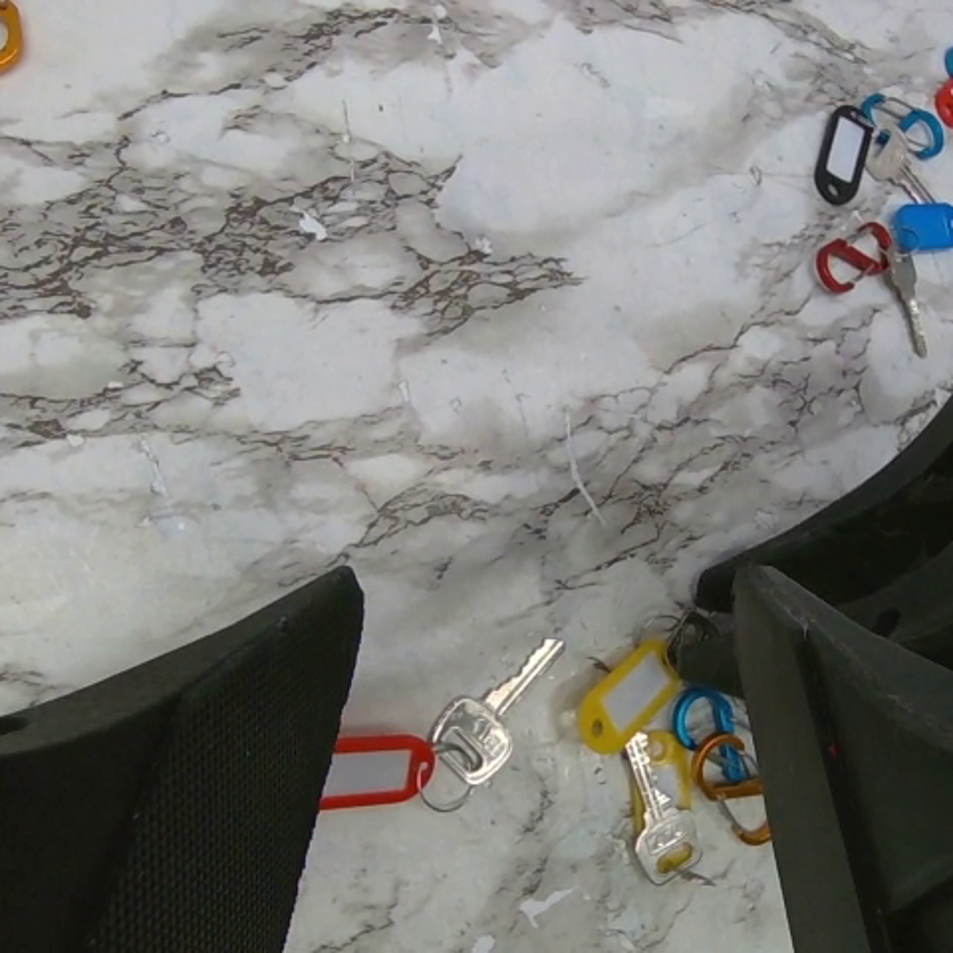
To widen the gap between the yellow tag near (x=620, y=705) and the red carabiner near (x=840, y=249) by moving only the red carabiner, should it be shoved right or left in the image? right
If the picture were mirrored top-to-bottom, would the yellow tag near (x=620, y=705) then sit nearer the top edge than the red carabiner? yes
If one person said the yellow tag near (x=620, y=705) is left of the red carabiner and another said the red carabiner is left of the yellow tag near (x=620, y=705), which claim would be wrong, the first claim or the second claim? the second claim
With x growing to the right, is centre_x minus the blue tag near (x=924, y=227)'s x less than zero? yes
